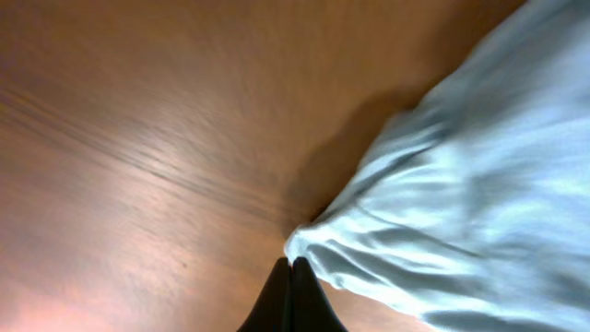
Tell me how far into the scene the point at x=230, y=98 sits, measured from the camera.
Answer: 15.8 centimetres
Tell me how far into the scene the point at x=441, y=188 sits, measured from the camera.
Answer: 14.2 centimetres
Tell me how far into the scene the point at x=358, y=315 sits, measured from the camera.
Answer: 20.8 centimetres
